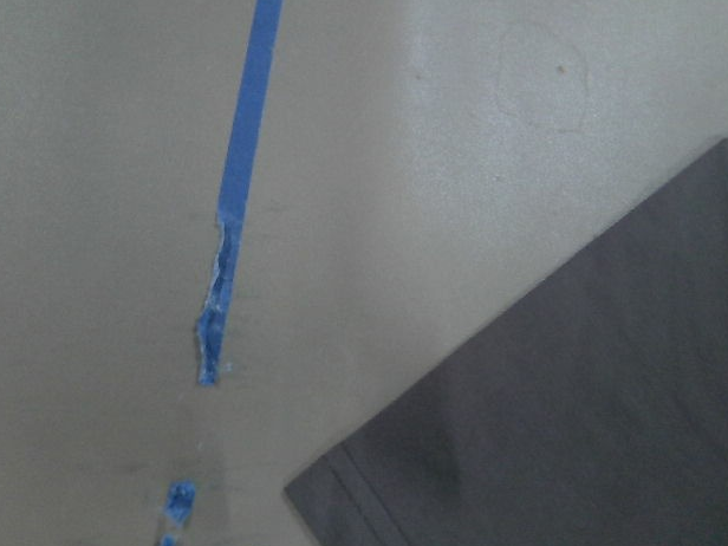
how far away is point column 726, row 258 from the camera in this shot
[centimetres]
approx. 21.8 centimetres
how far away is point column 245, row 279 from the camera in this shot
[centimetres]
approx. 19.3 centimetres
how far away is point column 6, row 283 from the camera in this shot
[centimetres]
approx. 18.3 centimetres
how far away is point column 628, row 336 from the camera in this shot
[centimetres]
approx. 20.5 centimetres
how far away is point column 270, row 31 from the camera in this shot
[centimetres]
approx. 21.6 centimetres
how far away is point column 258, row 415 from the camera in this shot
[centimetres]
approx. 18.3 centimetres
